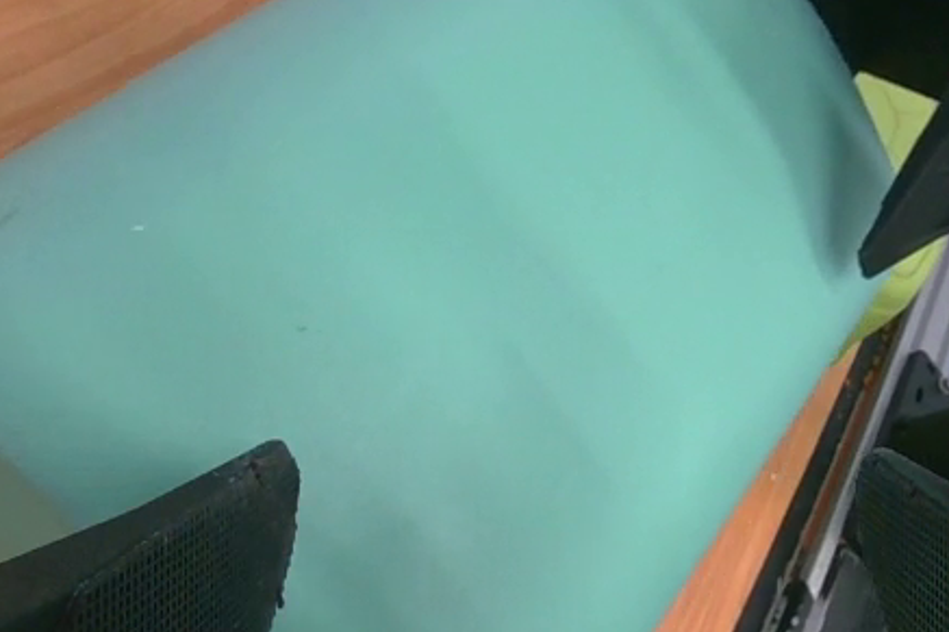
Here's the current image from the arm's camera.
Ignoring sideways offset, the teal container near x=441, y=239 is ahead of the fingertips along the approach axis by 5.7 cm.
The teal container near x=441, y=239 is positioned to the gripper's left.
